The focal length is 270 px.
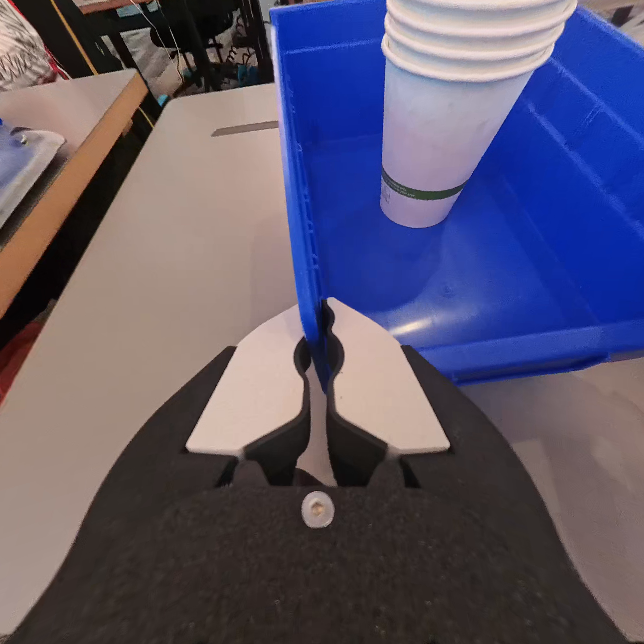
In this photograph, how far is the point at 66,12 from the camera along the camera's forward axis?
771 millimetres

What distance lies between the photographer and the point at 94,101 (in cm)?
46.0

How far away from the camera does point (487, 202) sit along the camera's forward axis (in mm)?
243

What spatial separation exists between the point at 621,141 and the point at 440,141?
4.32 inches

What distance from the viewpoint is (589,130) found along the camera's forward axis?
181mm

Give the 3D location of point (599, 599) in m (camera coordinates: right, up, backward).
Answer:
(0.149, -0.149, -0.145)

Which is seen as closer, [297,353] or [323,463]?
[297,353]

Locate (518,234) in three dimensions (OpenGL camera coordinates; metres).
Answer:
(0.163, 0.073, -0.225)

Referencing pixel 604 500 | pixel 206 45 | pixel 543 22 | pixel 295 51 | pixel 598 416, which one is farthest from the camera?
pixel 206 45

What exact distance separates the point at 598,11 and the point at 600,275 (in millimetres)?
296

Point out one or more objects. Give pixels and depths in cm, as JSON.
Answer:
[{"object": "blue bin", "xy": [522, 265], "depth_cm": 21.3}]

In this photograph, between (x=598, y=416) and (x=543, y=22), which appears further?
(x=598, y=416)

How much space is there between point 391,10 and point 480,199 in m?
0.162

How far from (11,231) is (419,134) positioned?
1.373 ft

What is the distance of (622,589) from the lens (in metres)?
0.146

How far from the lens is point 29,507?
0.655 ft

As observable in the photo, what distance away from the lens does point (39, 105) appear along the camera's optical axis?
484mm

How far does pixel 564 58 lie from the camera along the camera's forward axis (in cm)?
19.2
